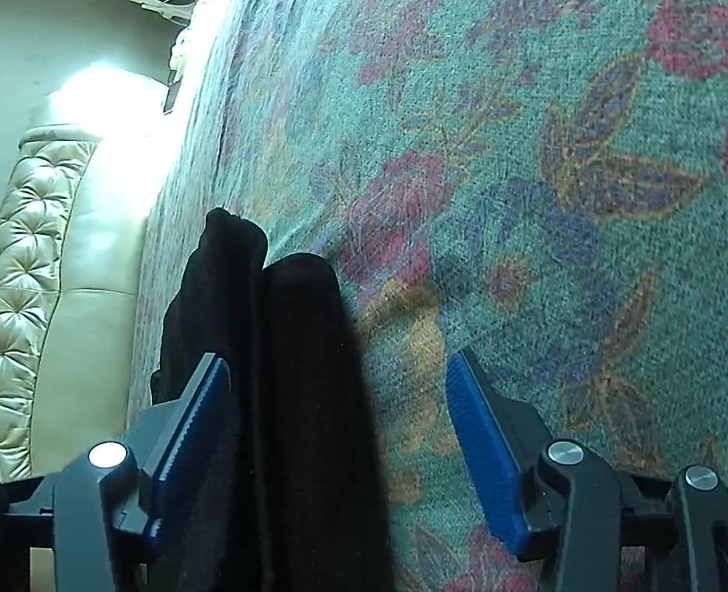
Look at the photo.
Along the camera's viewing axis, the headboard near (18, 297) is 1.117 m out.
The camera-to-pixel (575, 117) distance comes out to 0.096 m.
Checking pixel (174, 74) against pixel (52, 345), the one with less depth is pixel (52, 345).
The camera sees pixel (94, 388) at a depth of 1.073 m.
